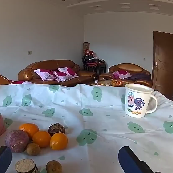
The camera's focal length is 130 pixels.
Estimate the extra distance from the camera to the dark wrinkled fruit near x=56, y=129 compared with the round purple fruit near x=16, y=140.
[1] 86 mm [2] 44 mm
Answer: 1
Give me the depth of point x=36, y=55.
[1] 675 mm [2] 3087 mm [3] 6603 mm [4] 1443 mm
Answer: 2
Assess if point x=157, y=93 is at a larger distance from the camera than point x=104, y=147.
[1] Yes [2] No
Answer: 1
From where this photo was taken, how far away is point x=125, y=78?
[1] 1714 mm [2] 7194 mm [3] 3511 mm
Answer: 3
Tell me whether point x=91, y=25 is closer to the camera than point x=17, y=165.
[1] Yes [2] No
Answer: 2
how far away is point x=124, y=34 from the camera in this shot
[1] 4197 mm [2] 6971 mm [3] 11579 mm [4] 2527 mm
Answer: 1
